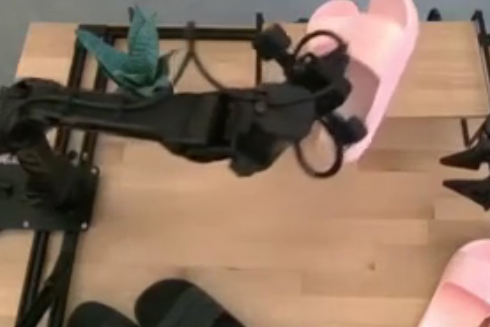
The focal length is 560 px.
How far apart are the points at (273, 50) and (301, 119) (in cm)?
13.2
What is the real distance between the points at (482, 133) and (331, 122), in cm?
35.1
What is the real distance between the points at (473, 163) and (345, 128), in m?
0.318
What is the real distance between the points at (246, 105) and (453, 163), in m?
0.464
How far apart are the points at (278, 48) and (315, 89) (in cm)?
7.3
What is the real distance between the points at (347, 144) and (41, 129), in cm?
36.9
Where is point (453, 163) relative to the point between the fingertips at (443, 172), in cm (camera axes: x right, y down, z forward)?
2.2, -1.3, 1.7
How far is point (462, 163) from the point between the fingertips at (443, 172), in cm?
4.3
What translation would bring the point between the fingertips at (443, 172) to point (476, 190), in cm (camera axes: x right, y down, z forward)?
4.5, 2.5, -2.7
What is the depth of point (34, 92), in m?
0.642
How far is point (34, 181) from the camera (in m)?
0.883
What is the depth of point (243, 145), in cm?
65.2
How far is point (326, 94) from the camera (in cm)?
63.9
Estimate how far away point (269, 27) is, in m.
0.665
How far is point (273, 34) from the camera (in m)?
0.664
